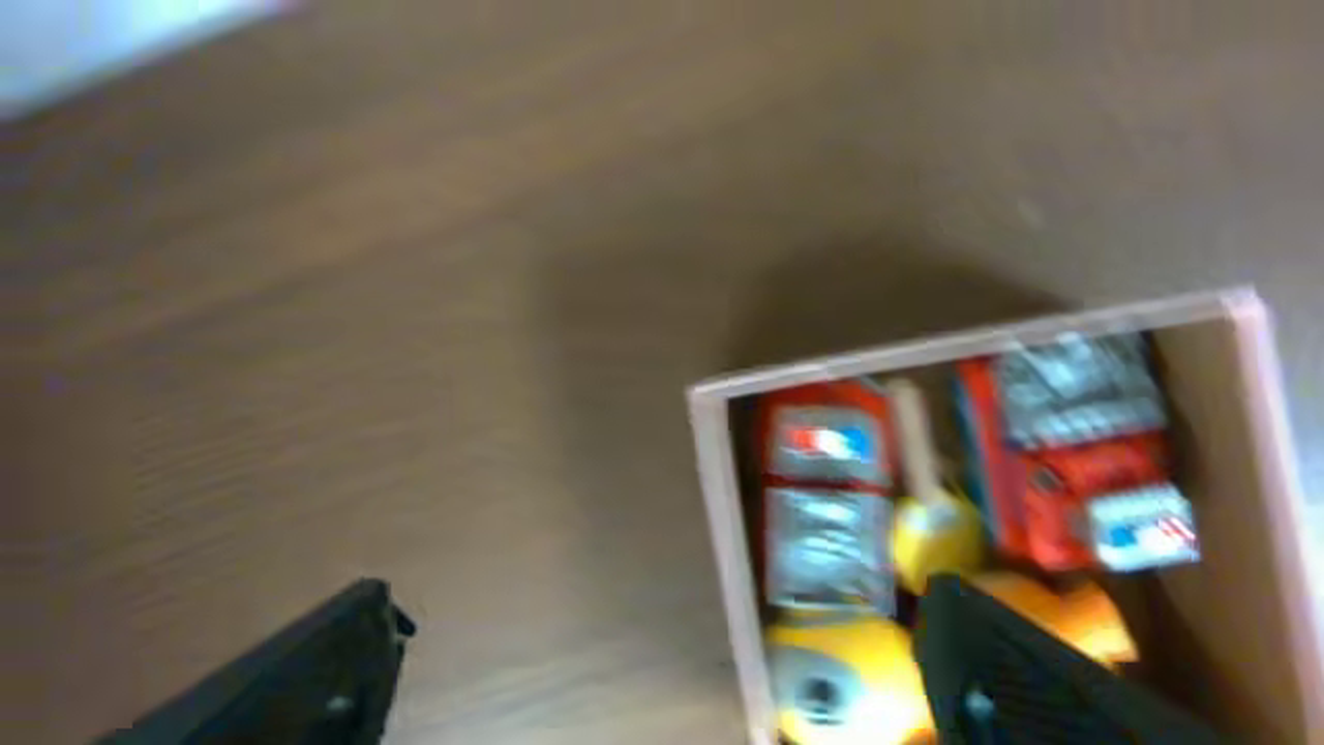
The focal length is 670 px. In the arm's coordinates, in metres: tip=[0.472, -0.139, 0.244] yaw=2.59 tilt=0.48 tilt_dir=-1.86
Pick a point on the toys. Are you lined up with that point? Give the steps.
Toys: at (1066, 466)
Spot straight below the gripper: (726, 445)
Error right in the picture ≈ 0.137 m
Error up in the picture ≈ 0.000 m
Picture right, in the arm's axes = (cos(yaw), sin(yaw)) = (cos(2.59), sin(2.59)) = (-0.852, 0.524)
Picture up, in the arm's axes = (-sin(yaw), cos(yaw)) = (-0.524, -0.852)
Move = error right × picture right + error up × picture up = 0.137 × (-0.852, 0.524) + 0.000 × (-0.524, -0.852) = (-0.117, 0.072) m
Goal = tip + move = (0.472, -0.139) + (-0.117, 0.072) = (0.355, -0.067) m
Length of the move = √((-0.117)² + 0.072²) = 0.137 m
Lined up (within 0.02 m)? 0.137 ≥ 0.02, so no
